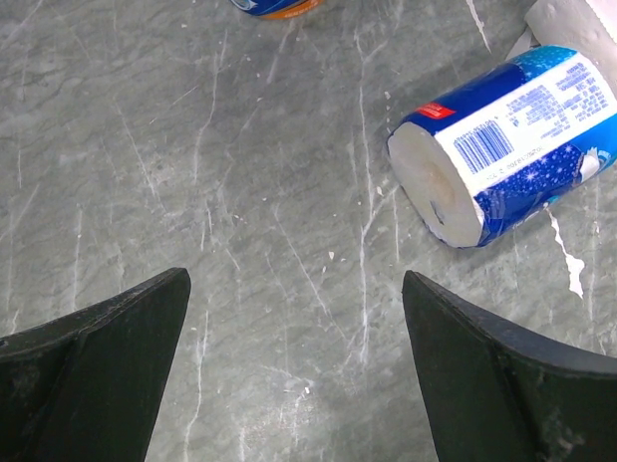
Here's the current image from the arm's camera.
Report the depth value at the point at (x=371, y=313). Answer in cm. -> 32.3 centimeters
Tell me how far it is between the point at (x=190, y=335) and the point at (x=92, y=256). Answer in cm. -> 10.2 centimeters
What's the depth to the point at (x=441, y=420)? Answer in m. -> 0.113 meters
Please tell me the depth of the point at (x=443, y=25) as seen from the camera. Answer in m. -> 0.340 meters
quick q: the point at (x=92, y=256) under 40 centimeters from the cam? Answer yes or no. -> yes
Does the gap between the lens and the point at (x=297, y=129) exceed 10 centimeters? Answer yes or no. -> yes
